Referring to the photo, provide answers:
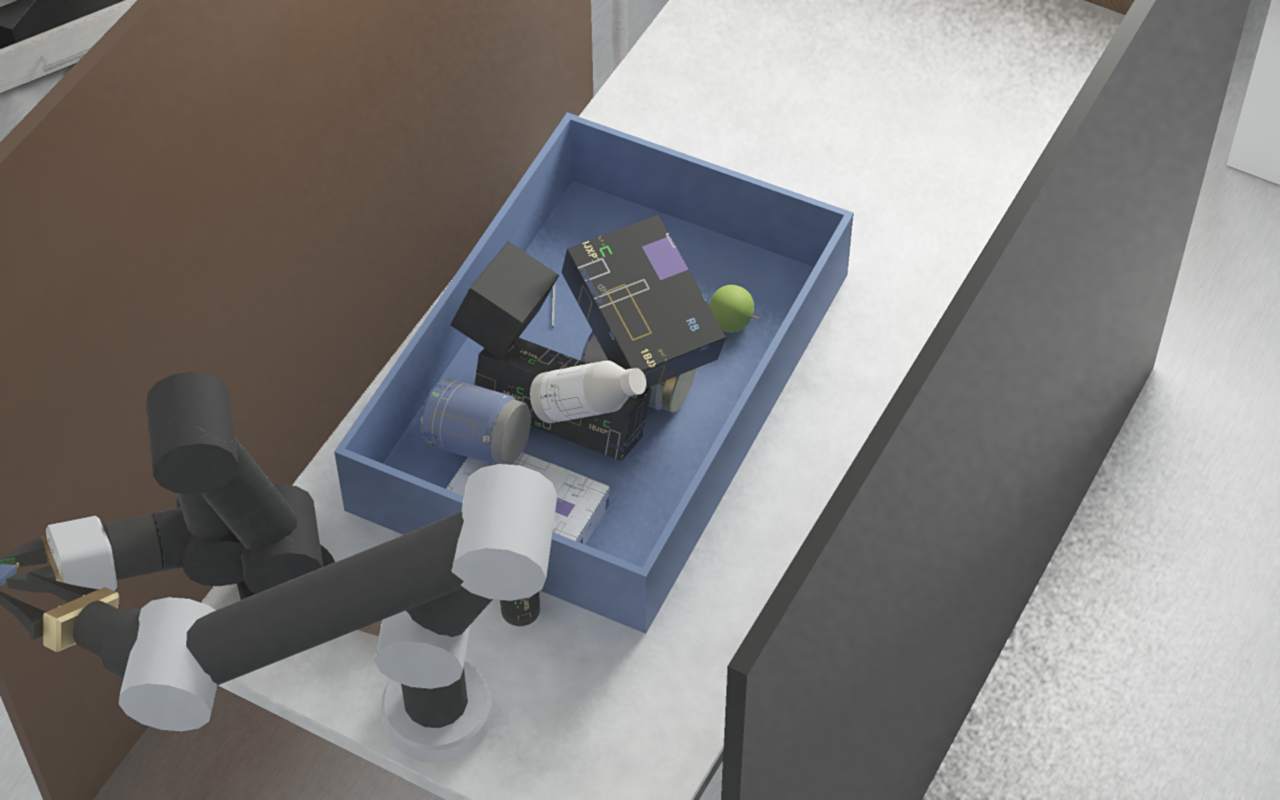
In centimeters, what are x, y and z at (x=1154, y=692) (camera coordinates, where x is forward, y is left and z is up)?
(361.7, -75.7, -43.0)

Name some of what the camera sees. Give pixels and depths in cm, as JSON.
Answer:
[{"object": "bottle", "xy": [584, 391], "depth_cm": 283.7}, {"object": "box", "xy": [643, 302], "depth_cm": 292.4}]

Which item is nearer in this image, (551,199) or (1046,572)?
(551,199)

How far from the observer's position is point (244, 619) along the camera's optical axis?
245.9 cm

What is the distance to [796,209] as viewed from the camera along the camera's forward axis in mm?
3095

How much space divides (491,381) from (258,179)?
49.3 cm

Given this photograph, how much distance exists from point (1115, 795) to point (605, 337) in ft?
3.698

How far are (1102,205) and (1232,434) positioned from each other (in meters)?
1.114

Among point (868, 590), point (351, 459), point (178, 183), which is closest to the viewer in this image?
point (868, 590)

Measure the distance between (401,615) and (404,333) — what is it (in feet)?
4.403

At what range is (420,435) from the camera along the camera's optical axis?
300.3 centimetres

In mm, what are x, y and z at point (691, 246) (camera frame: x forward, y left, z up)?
(3186, -67, 199)

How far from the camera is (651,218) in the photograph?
297.4 cm

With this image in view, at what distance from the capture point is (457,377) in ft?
10.029

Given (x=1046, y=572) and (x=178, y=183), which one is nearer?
(x=178, y=183)

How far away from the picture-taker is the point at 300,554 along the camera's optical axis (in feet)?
8.955

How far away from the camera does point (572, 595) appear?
2843 millimetres

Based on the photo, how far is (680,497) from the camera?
294.5 centimetres
